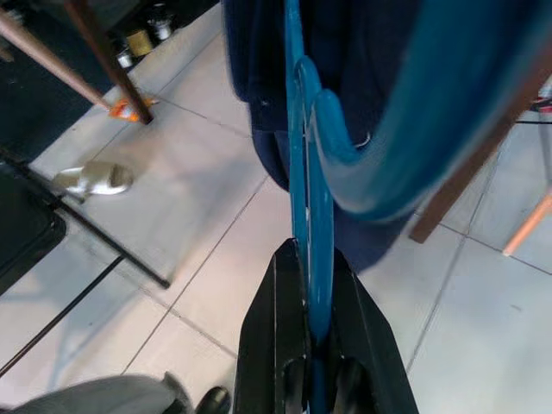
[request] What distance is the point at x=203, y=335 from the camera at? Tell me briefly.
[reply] The distance from the camera to the point at x=203, y=335 is 867 millimetres.
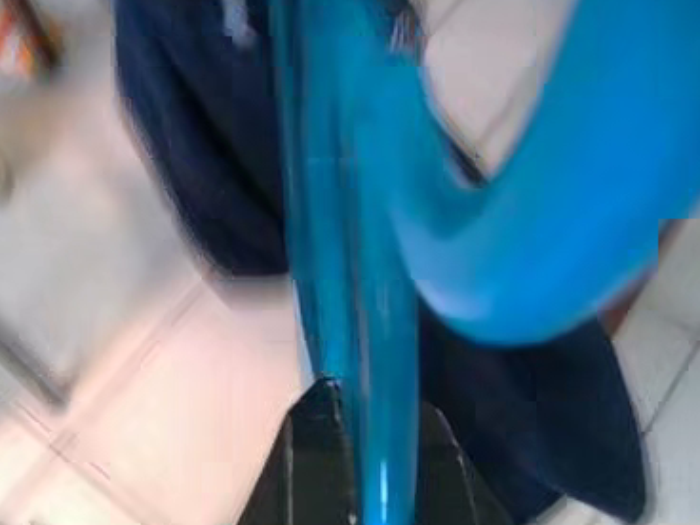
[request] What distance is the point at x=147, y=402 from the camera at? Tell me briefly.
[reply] The distance from the camera to the point at x=147, y=402 is 990 millimetres.
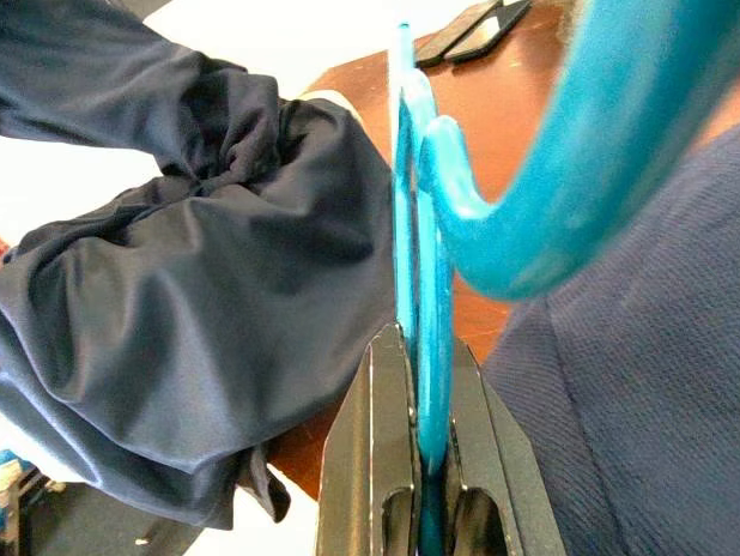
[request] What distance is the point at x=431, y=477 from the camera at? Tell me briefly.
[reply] The distance from the camera to the point at x=431, y=477 is 72 millimetres.
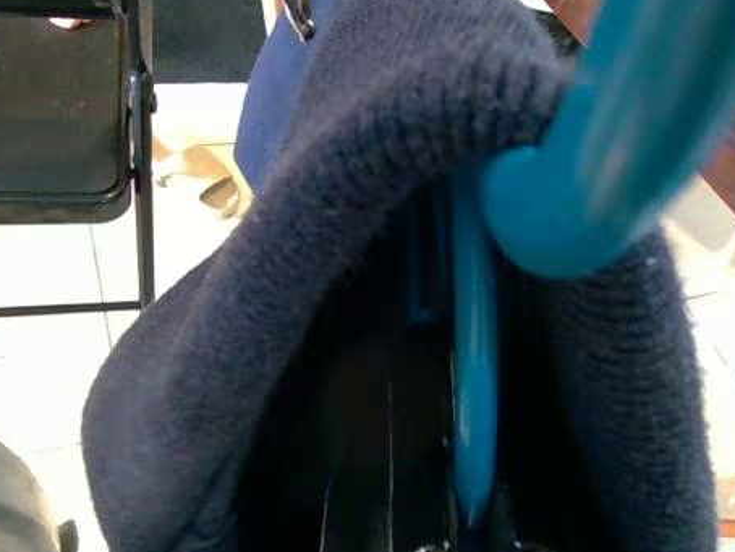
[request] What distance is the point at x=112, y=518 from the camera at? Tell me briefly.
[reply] The distance from the camera to the point at x=112, y=518 is 83 millimetres.
